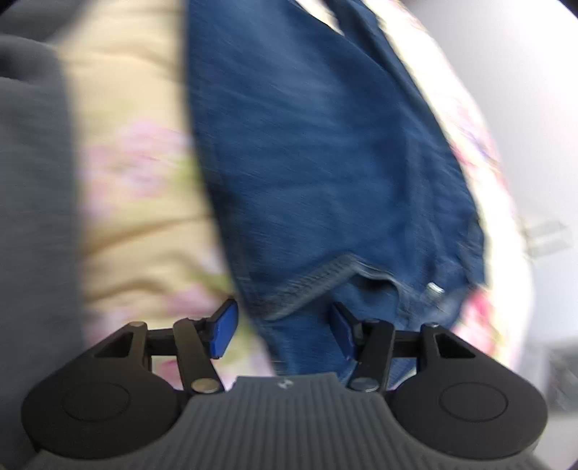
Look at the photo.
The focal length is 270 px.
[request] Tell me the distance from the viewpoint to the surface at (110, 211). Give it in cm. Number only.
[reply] 12.8
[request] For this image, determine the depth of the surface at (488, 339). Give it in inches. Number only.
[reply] 13.5
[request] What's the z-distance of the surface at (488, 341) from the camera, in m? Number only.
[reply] 0.342
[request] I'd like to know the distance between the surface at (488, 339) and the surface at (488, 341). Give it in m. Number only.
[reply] 0.004
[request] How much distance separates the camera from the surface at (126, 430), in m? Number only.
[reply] 0.037
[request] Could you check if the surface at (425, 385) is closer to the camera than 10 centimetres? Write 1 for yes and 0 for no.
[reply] 1
